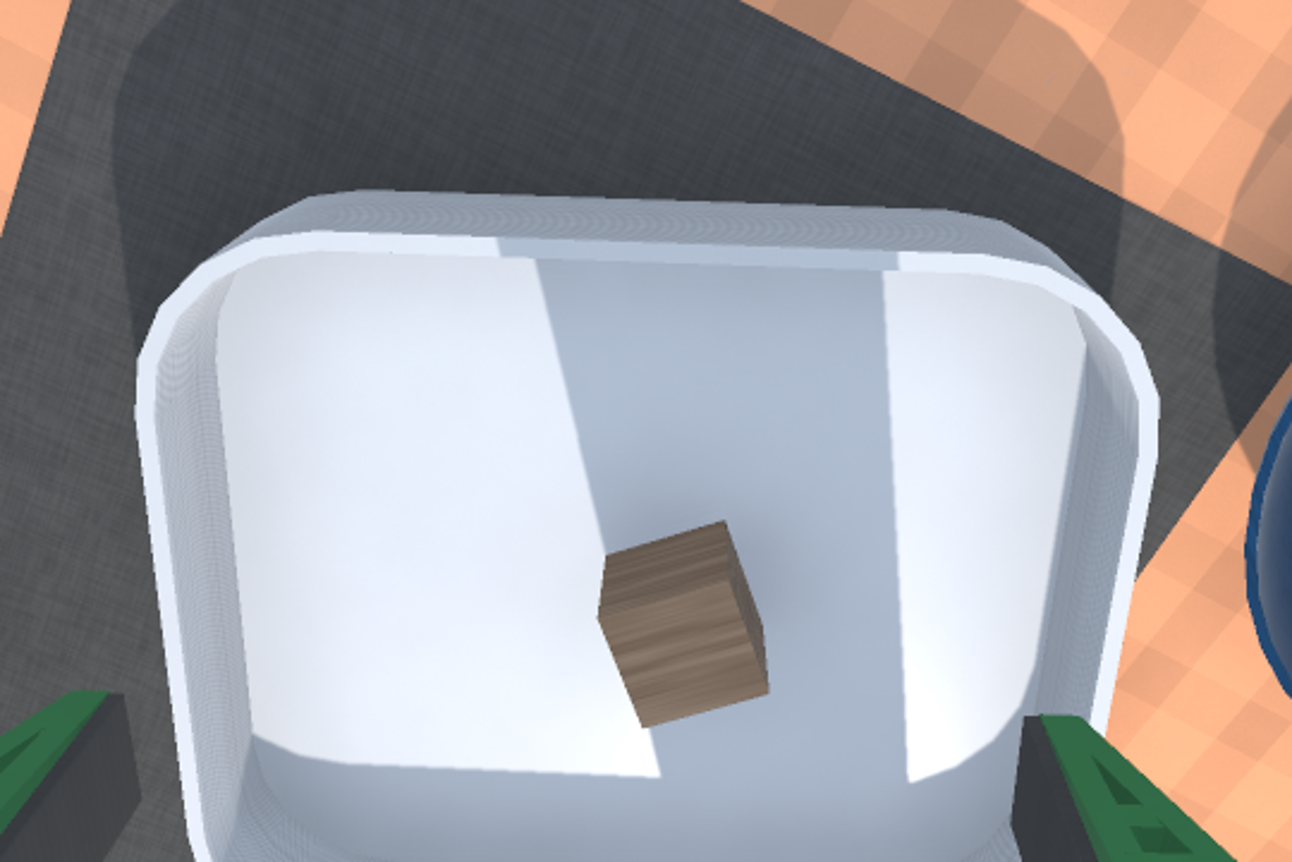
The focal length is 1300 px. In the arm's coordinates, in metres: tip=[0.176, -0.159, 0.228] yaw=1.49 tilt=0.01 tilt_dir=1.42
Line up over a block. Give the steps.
Block: at (683, 626)
Where the gripper would land: (640, 263)
Offset right in the image ≈ 0.012 m
Offset up in the image ≈ -0.088 m
Image right, in the arm's axes = (cos(yaw), sin(yaw)) = (cos(1.49), sin(1.49)) = (0.081, 0.997)
Image up, in the arm's axes = (-sin(yaw), cos(yaw)) = (-0.997, 0.081)
Move = offset right × image right + offset up × image up = 0.012 × (0.081, 0.997) + (-0.088) × (-0.997, 0.081) = (0.089, 0.005) m
Target = tip + move = (0.176, -0.159) + (0.089, 0.005) = (0.265, -0.154) m
Distance to move = √(0.089² + 0.005²) = 0.089 m
Lined up before the move (within 0.02 m)? 0.089 ≥ 0.02, so no
